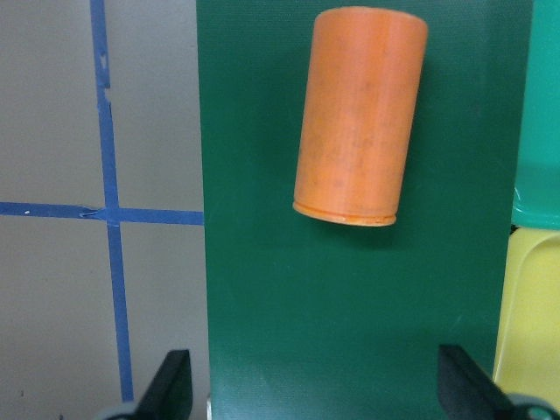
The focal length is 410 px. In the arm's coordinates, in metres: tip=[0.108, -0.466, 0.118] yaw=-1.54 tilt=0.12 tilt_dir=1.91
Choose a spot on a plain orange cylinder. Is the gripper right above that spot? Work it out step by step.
Plain orange cylinder: at (366, 48)
Going straight down, the gripper lands at: (316, 306)
Offset right in the image ≈ 0.021 m
Offset up in the image ≈ 0.117 m
Image right, in the arm's axes = (cos(yaw), sin(yaw)) = (cos(-1.54), sin(-1.54)) = (0.031, -1.000)
Image up, in the arm's axes = (-sin(yaw), cos(yaw)) = (1.000, 0.031)
Move = offset right × image right + offset up × image up = 0.021 × (0.031, -1.000) + 0.117 × (1.000, 0.031) = (0.118, -0.017) m
Target = tip + move = (0.108, -0.466) + (0.118, -0.017) = (0.226, -0.483) m
Length of the move = √(0.118² + (-0.017)²) = 0.119 m
Lined up (within 0.02 m)? 0.119 ≥ 0.02, so no
